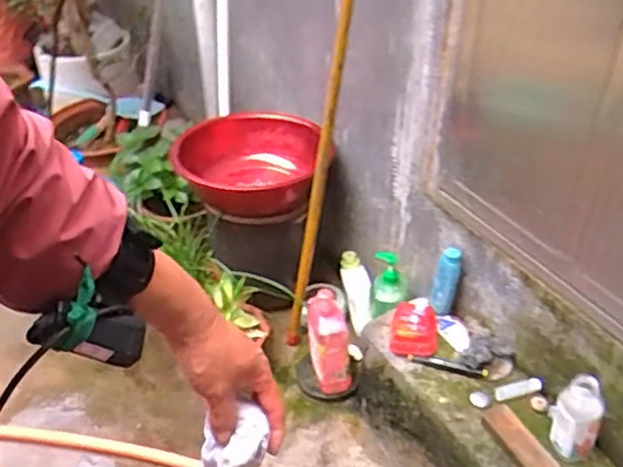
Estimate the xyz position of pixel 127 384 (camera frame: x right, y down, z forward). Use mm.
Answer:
(-476, 390, 1745)

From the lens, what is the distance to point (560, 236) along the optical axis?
1.210 metres

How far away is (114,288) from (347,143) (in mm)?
1391

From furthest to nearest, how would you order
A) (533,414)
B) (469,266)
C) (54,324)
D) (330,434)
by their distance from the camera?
(330,434), (469,266), (533,414), (54,324)

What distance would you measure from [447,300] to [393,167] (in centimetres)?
35.0

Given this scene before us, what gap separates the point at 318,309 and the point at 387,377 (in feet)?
0.770

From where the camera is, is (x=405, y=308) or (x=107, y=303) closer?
(x=107, y=303)

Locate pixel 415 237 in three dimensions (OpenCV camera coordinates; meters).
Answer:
(0.256, 0.010, 1.636)

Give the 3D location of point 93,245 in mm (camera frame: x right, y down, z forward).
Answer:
(-147, 8, 456)

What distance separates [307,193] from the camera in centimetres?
168.1

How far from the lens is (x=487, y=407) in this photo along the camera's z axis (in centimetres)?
130.9

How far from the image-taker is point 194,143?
198.0 cm

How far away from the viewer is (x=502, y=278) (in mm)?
1360

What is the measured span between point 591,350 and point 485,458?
280 mm

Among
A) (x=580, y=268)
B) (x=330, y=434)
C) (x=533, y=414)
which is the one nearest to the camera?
(x=580, y=268)

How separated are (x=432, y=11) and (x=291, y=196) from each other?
588 mm

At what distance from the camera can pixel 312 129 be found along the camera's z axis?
6.161 ft

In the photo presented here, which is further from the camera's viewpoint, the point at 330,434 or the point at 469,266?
the point at 330,434

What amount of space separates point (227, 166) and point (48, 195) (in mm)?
1478

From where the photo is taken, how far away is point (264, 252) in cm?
186.7

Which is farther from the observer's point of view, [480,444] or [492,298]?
[492,298]

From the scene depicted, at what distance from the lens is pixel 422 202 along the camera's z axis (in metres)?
1.554

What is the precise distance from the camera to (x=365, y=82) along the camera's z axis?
5.488 feet
